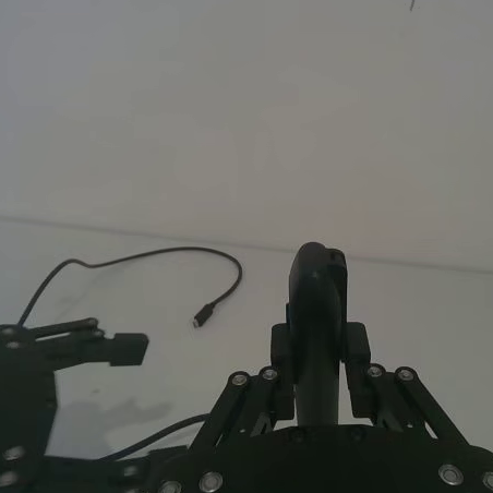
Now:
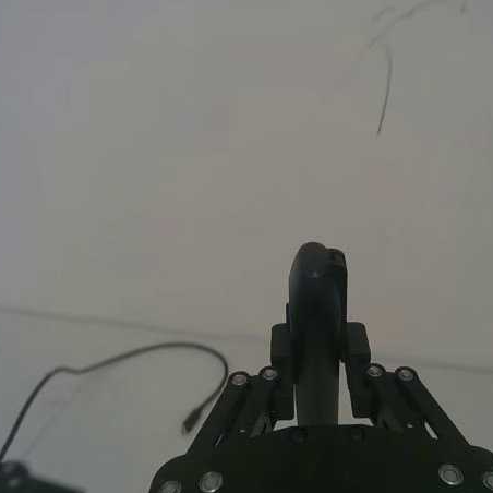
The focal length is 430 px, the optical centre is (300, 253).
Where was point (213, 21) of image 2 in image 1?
out of view
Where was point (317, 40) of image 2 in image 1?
out of view
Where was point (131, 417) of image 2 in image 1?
[148, 309]
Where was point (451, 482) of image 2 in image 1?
on the gripper
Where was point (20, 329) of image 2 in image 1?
[26, 228]
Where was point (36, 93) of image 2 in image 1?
out of view
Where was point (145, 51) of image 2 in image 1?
out of view
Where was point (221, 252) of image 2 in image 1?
[239, 151]
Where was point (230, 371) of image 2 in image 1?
[247, 273]
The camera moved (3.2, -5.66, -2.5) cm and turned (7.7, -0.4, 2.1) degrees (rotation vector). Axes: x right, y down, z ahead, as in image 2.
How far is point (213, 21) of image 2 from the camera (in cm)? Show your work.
In image 1: out of view, so can't triangulate
Estimated depth: about 53.6 cm
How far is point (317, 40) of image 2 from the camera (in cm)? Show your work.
In image 1: out of view, so can't triangulate
Estimated depth: about 51.8 cm
